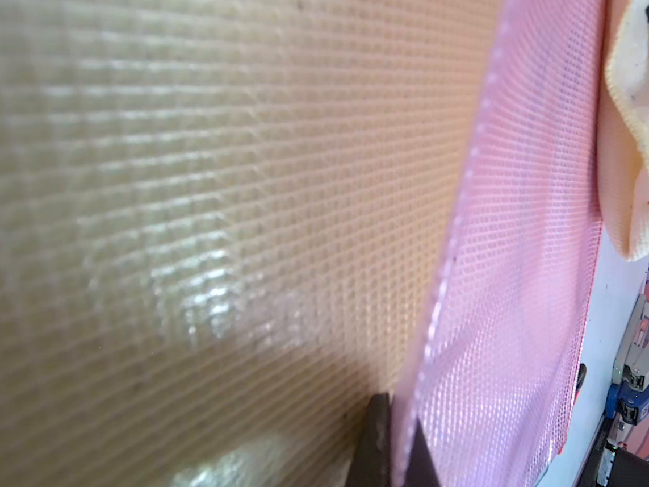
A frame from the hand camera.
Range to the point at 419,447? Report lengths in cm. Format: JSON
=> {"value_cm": 7.6}
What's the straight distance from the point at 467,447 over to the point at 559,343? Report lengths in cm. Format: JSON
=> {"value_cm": 9.9}
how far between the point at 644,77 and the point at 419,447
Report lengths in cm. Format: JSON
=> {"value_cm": 20.8}
